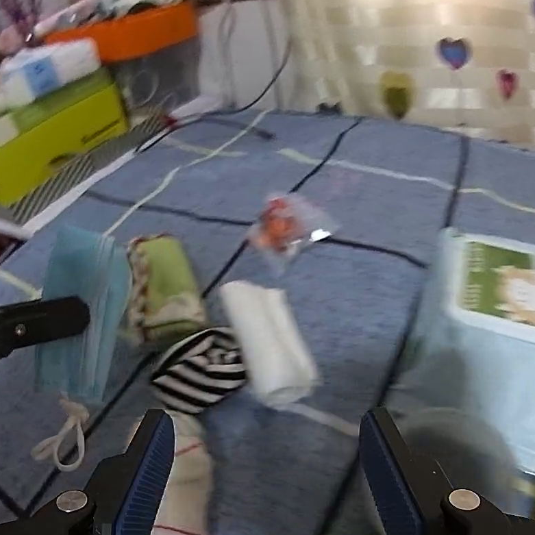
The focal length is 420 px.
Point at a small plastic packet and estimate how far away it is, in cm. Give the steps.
Position in the image: (290, 225)
Endpoints: (266, 203), (305, 246)
Apparent span = √((305 - 266)² + (246 - 203)²) = 58 px
Real span ≈ 5.1 cm
Distance = focal length · real span / apparent span = 420 · 5.1 / 58 = 36.9 cm
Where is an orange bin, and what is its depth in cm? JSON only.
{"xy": [133, 36], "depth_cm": 57.2}
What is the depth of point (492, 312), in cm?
19.8
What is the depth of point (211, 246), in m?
0.39
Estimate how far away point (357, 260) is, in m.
0.34
